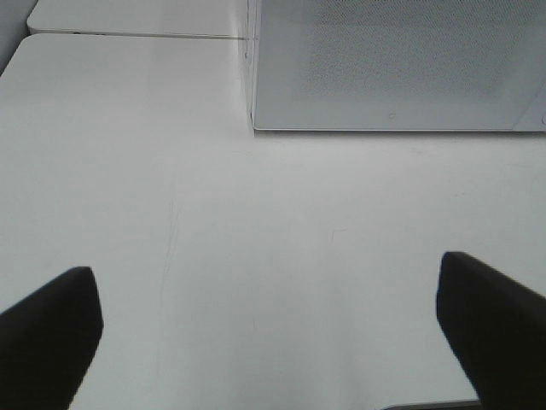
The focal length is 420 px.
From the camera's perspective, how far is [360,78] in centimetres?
49.3

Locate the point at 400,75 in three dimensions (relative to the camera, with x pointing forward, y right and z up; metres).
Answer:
(0.496, 0.151, 0.130)

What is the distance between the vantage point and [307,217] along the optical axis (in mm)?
467

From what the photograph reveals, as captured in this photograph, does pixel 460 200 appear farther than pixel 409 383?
Yes

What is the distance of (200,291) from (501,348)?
1.098 ft

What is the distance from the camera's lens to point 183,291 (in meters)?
0.399

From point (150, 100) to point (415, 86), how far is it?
0.349 metres

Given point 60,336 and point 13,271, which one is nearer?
point 60,336

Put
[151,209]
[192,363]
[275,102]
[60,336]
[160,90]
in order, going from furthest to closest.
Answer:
1. [160,90]
2. [275,102]
3. [151,209]
4. [192,363]
5. [60,336]

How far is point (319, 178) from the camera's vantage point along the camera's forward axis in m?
0.506

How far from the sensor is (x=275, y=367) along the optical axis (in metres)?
0.359

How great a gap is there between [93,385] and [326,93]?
0.378m

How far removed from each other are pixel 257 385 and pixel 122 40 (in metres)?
0.569

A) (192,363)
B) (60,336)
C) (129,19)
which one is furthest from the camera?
(129,19)

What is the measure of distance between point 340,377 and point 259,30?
0.340 meters

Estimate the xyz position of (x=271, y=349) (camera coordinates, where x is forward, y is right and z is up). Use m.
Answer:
(0.368, 0.000, -0.142)

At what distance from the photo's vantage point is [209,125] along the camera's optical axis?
1.834 feet

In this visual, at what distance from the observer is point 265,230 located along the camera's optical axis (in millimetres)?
452

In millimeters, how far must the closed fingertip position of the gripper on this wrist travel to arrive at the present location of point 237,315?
282

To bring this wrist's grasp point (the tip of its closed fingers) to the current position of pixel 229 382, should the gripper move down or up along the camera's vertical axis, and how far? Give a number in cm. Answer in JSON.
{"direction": "down", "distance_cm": 12.9}

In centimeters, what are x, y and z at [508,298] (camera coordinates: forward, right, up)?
(9.1, 5.1, -2.4)

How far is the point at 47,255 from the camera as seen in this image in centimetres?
41.7

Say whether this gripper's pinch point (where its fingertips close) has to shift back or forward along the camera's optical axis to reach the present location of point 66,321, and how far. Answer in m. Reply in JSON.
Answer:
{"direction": "back", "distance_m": 0.018}

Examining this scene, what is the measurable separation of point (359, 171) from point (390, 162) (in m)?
0.045

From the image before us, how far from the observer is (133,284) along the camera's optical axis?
402 mm

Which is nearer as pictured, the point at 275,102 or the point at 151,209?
the point at 151,209

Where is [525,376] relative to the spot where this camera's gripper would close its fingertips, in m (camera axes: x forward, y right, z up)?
(-0.035, 0.051, -0.007)
